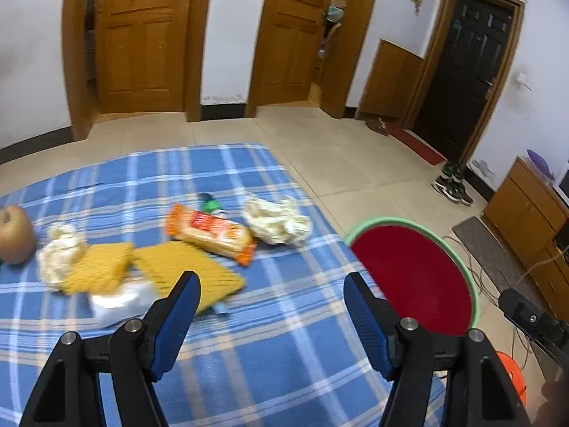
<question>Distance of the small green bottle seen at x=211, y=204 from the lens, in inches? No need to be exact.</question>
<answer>About 11 in.</answer>
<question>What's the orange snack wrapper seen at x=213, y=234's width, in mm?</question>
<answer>About 39 mm.</answer>
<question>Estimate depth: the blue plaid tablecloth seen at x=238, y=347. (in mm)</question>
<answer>About 187 mm.</answer>
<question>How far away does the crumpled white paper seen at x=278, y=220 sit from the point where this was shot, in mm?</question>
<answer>About 252 mm.</answer>
